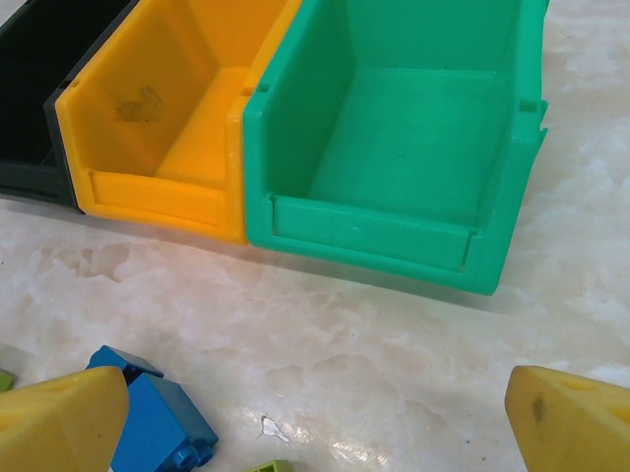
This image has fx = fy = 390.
[request] Within the frame, could more equal-width items be lined up side by side to the right of the green container seen at (414,147) than to its left?
[reply] No
[request] Does a rightward nudge carry the green container seen at (414,147) toward the centre or away from the centre of the image?
[reply] Away from the centre
[request] Which answer, left or right, is the mistaken side of the gripper where the blue lego seen at (157,424) sits in the camera view?
[reply] Right
